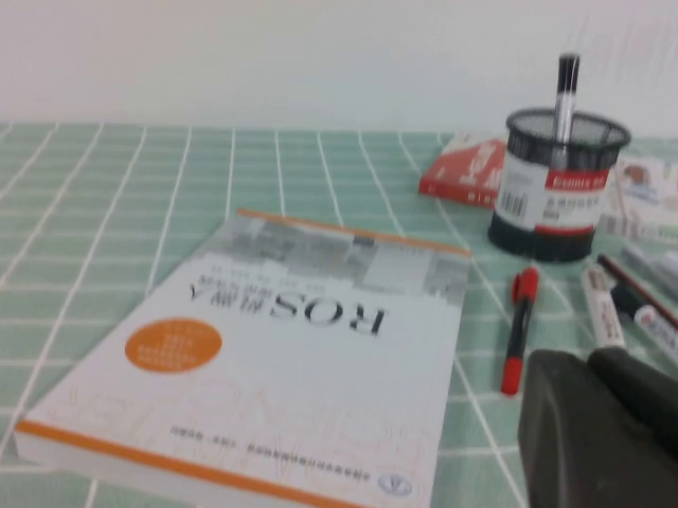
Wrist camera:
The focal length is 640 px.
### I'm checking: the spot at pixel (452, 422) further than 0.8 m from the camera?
No

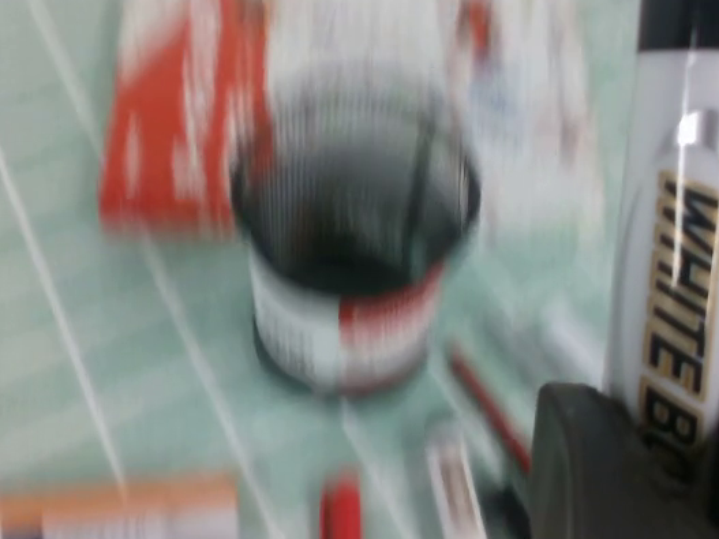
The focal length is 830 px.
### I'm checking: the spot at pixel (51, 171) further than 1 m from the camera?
No

